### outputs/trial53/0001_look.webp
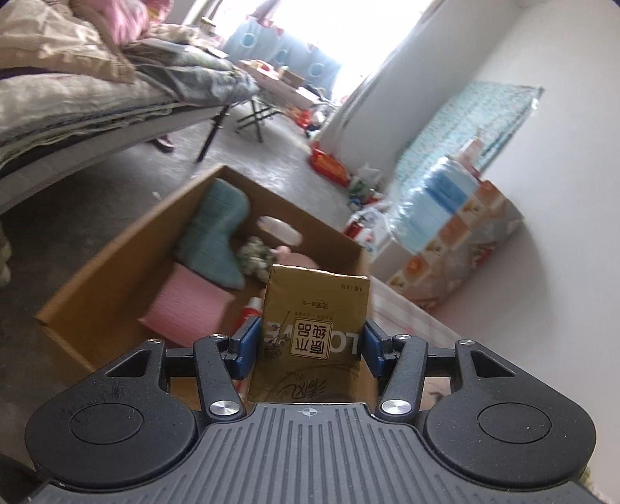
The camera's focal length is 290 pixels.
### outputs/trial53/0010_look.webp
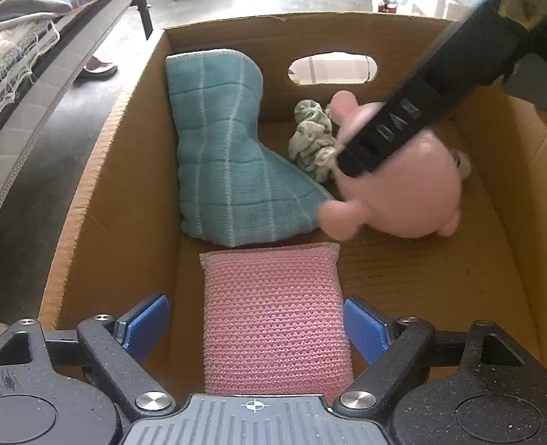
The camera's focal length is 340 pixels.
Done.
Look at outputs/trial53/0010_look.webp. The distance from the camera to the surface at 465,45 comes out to 3.6 in.
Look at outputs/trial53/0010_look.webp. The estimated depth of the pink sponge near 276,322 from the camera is 7.1 in.
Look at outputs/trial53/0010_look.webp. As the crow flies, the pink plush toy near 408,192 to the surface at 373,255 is 2.1 in.
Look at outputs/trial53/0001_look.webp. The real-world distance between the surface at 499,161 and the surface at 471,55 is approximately 62.8 in.
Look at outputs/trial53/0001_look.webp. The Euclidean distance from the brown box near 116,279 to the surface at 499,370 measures 11.2 in.
